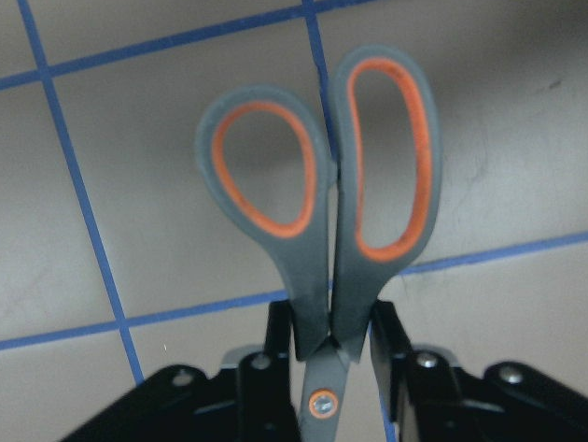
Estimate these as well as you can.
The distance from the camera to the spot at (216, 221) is 40.8 cm.
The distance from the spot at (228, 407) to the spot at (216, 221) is 33.0 cm.
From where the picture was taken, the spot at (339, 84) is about 14.3 cm away.
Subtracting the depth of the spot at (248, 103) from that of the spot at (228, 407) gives -5.5 cm.
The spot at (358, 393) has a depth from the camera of 43.9 cm.
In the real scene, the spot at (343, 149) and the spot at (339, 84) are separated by 2.1 cm, point to point.
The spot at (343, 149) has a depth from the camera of 14.4 cm.
